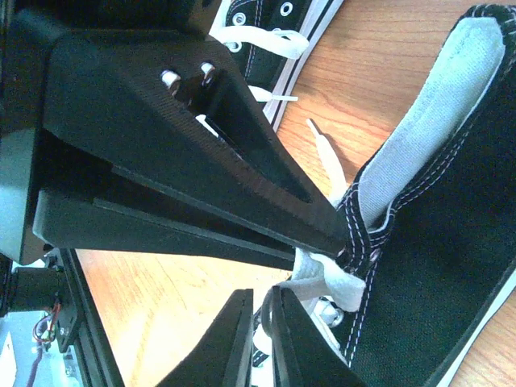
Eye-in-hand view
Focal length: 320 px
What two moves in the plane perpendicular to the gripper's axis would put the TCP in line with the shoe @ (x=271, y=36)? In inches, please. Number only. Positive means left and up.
[-0.2, 2.9]

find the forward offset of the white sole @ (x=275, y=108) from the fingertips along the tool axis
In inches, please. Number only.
6.4

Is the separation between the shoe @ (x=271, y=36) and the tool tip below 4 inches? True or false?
false

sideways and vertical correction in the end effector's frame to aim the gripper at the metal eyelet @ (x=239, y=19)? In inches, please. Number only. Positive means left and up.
[0.7, 3.4]

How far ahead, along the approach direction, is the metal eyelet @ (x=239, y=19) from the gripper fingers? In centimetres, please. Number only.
18.1

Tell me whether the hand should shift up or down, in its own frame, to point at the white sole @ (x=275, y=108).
up

